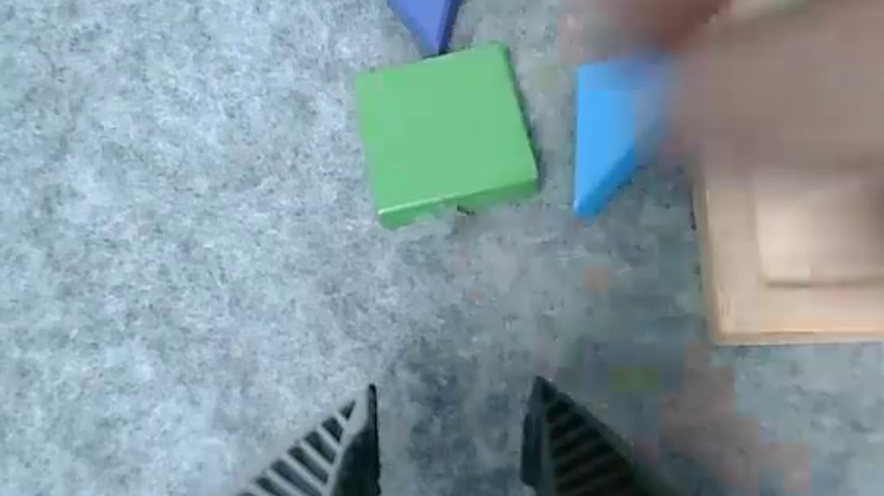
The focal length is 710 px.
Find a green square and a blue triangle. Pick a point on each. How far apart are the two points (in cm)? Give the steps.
Green square: pixel (442, 120), depth ≈ 15.5 cm
Blue triangle: pixel (612, 112), depth ≈ 14.9 cm
Offset in the image plane ≈ 3.6 cm
Depth offset = 15.5 − 14.9 = 0.6 cm
Total distance = √(offset in the image plane² + depth offset²) = √(3.6² + 0.6²) = 3.6 cm
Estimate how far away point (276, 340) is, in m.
0.158
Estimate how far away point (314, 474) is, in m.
0.107
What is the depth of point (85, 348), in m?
0.162
